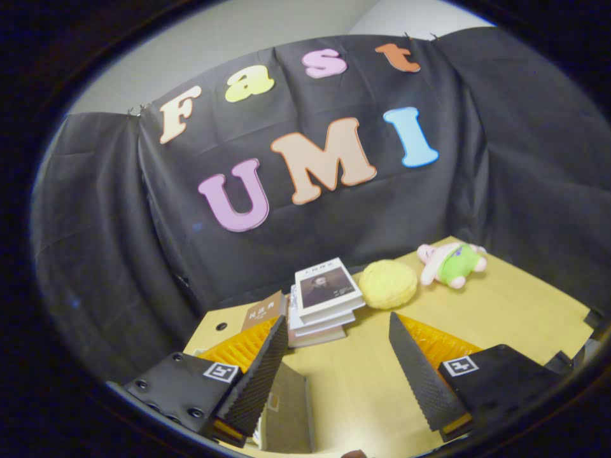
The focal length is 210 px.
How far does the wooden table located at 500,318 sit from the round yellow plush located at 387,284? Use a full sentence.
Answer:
A straight line from the round yellow plush located at 387,284 to the wooden table located at 500,318 would be 33.4 cm long.
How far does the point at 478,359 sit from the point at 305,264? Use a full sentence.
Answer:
A straight line from the point at 305,264 to the point at 478,359 would be 94.0 cm long.
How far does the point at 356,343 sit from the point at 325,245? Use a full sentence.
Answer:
A straight line from the point at 325,245 to the point at 356,343 would be 57.0 cm long.
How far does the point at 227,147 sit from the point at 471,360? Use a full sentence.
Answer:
A straight line from the point at 471,360 to the point at 227,147 would be 105.5 cm long.
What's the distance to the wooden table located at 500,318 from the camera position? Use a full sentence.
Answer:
The photo places the wooden table located at 500,318 at a depth of 28.5 cm.
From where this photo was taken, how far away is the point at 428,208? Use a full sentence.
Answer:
The distance between the lens and the point at 428,208 is 82.0 cm.
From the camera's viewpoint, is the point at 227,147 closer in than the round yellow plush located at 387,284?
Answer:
Nope
